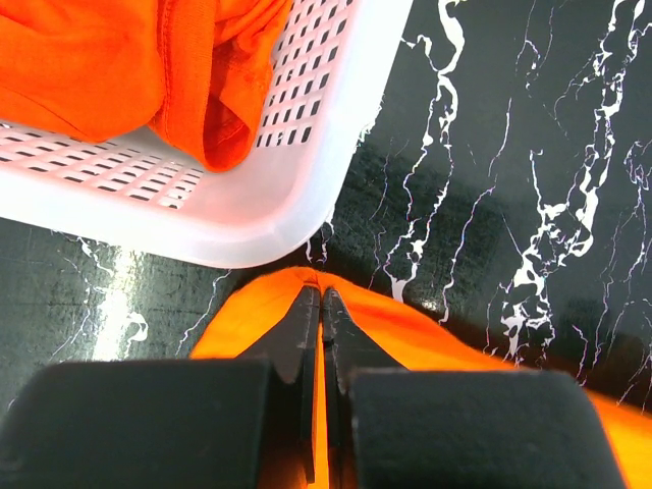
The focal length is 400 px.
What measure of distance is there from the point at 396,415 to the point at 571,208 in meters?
0.313

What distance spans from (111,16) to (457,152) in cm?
20.4

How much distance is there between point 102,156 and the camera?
0.526 ft

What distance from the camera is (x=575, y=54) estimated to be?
0.274 metres

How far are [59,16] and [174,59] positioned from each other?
4.4cm

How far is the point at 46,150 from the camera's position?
14.3 centimetres

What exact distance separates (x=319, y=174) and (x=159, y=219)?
0.055 meters

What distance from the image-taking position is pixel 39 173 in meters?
0.120

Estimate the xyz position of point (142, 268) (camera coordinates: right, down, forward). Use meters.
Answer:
(-0.105, 0.011, 0.224)

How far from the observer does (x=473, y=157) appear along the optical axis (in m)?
0.265

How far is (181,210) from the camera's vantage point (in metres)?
0.133

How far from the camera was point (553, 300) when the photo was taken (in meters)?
0.295

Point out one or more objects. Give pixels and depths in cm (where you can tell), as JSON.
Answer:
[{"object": "cloth", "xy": [397, 331]}, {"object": "basket", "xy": [295, 194], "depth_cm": 13.8}]

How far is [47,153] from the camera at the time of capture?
0.456 ft

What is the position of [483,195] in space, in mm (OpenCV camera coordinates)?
(106, -36, 270)

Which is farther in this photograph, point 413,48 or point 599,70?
point 599,70

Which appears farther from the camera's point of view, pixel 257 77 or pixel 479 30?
pixel 479 30

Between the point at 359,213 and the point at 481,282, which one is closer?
the point at 359,213
